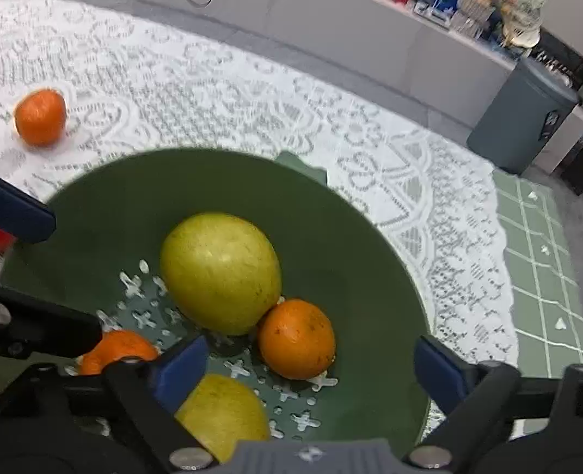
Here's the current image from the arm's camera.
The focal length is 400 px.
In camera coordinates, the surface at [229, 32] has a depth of 140.8 cm.
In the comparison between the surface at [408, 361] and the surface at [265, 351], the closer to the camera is the surface at [408, 361].
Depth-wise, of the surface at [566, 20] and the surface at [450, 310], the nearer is the surface at [450, 310].
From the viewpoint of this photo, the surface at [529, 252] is 38.7 cm away.
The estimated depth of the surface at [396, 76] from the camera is 142.2 cm.
